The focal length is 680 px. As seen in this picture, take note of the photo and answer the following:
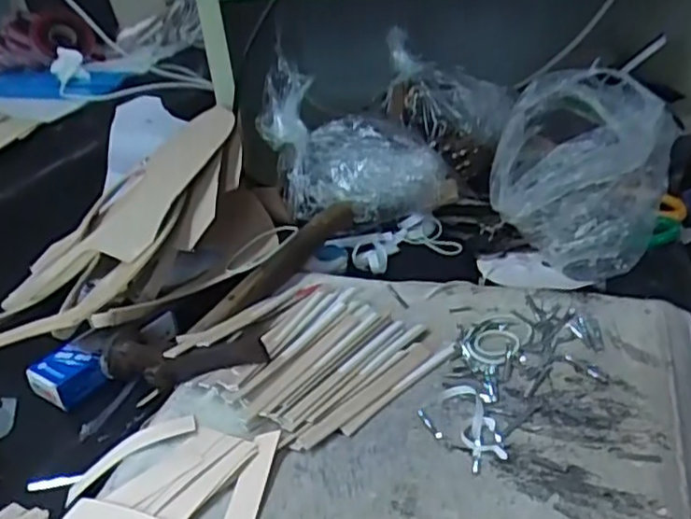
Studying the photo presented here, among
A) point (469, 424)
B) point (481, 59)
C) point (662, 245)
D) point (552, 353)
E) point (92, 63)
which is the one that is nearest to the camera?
point (469, 424)

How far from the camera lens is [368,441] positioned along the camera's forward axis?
1.268ft

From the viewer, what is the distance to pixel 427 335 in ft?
1.507

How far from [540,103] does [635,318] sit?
186mm

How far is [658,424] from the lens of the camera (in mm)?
374

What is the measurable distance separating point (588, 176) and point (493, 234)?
0.102 metres

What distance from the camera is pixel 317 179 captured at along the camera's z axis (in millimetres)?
623

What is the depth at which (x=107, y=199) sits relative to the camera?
659 millimetres

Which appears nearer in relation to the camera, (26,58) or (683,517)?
(683,517)

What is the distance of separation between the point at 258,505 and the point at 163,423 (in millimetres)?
91

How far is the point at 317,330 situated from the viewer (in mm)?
454

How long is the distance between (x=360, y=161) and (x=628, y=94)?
220mm

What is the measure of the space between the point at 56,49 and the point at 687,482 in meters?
1.087

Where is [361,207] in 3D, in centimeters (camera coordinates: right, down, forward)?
(1.4, -4.6, 60.5)

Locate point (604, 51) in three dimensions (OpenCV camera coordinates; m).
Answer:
(0.321, -0.258, 0.846)

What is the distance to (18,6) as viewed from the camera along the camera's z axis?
1254mm

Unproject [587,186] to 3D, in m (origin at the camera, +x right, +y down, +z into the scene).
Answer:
(0.186, -0.056, 0.524)

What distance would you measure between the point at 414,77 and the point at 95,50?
71.0cm

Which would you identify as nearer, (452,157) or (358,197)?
(358,197)

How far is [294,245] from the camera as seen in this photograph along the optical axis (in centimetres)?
56.3

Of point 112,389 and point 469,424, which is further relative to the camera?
point 112,389

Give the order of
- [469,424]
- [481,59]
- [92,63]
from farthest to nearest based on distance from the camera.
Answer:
[92,63] > [481,59] > [469,424]

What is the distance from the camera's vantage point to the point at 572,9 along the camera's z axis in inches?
30.41
